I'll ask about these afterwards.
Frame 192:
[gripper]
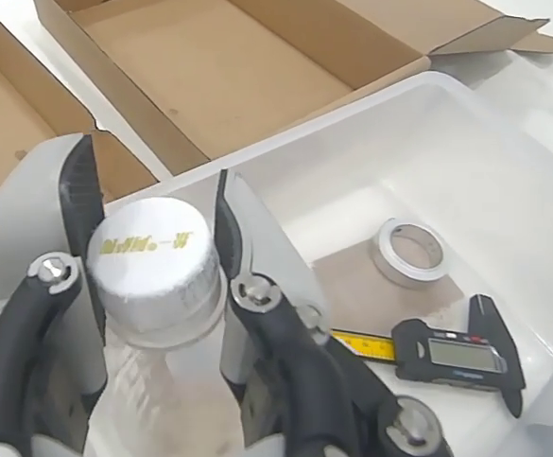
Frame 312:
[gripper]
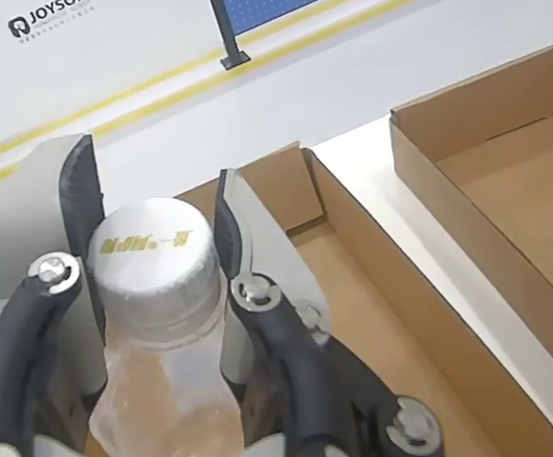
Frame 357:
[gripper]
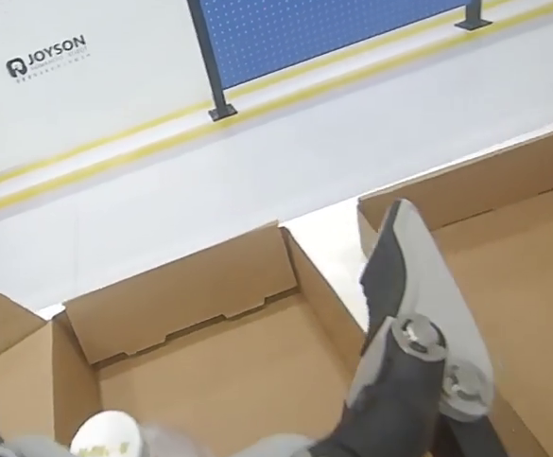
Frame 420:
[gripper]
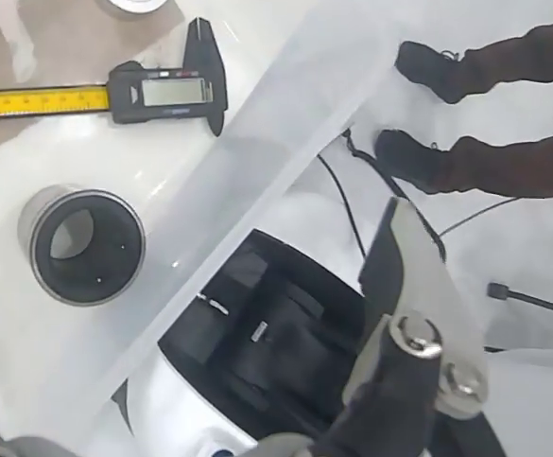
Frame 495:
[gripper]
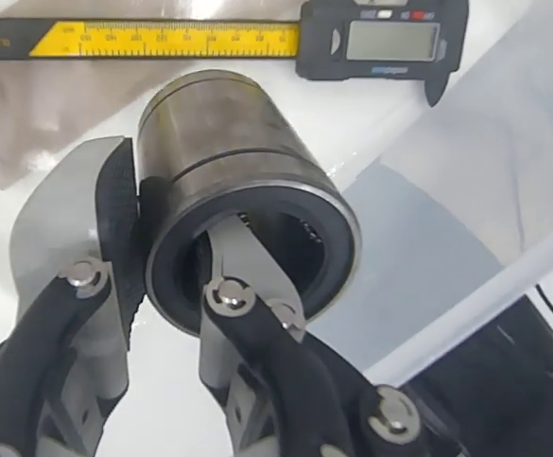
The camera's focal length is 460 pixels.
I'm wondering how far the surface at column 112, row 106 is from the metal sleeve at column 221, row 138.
Around 8.2 centimeters.
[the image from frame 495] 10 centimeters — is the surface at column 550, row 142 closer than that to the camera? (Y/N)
N.
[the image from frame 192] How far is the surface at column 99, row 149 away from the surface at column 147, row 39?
Around 19.9 centimeters.
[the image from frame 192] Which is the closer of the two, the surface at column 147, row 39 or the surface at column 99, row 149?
The surface at column 99, row 149.
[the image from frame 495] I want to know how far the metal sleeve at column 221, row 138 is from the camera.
Around 12.3 centimeters.
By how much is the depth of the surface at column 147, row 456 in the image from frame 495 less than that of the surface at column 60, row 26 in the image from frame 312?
168.2 centimeters.
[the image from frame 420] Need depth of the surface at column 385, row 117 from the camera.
Around 132.8 centimeters.
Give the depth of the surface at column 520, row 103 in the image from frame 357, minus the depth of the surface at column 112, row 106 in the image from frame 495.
186.3 centimeters.
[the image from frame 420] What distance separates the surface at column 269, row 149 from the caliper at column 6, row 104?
Around 14.6 centimeters.
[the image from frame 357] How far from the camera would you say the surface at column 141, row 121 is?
Around 234.1 centimeters.
